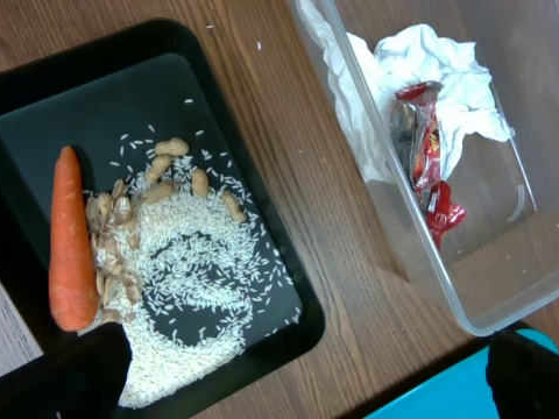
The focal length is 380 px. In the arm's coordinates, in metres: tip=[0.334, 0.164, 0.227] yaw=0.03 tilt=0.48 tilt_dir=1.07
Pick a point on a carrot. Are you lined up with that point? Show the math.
Carrot: pixel (73, 297)
Where the gripper would land: (238, 238)
Error right in the image ≈ -0.118 m
Error up in the image ≈ -0.037 m
Image right, in the arm's axes = (cos(yaw), sin(yaw)) = (cos(0.03), sin(0.03)) = (1.000, 0.030)
Image up, in the arm's axes = (-sin(yaw), cos(yaw)) = (-0.030, 1.000)
Move = error right × image right + error up × image up = -0.118 × (1.000, 0.030) + (-0.037) × (-0.030, 1.000) = (-0.117, -0.041) m
Target = tip + move = (0.334, 0.164) + (-0.117, -0.041) = (0.217, 0.123) m
Length of the move = √((-0.117)² + (-0.041)²) = 0.124 m
Lined up (within 0.02 m)? 0.124 ≥ 0.02, so no
